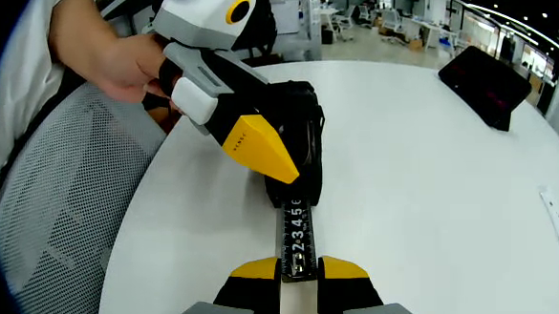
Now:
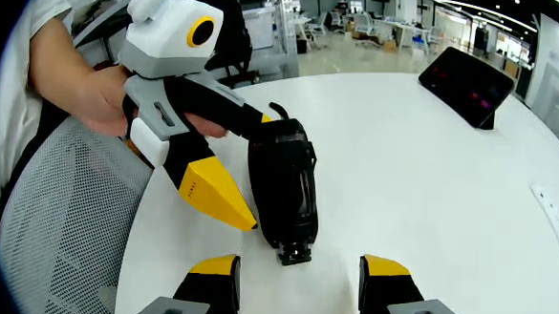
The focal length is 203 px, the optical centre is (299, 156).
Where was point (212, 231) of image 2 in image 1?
[217, 192]
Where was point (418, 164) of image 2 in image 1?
[428, 151]
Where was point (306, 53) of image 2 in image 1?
[331, 44]
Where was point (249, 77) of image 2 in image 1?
[272, 61]
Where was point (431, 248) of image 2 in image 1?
[433, 234]
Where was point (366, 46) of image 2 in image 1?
[392, 42]
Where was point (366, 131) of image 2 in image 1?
[380, 115]
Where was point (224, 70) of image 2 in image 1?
[247, 51]
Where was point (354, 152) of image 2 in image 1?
[366, 132]
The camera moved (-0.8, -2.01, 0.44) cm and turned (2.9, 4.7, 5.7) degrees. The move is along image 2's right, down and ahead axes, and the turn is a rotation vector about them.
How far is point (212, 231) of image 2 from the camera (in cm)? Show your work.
Match in image 1: (217, 192)
Lens distortion: too large to triangulate
Depth by eye ≈ 18.1 cm
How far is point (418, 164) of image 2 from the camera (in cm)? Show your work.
Match in image 1: (428, 151)
Lens distortion: too large to triangulate
Depth by eye ≈ 22.5 cm
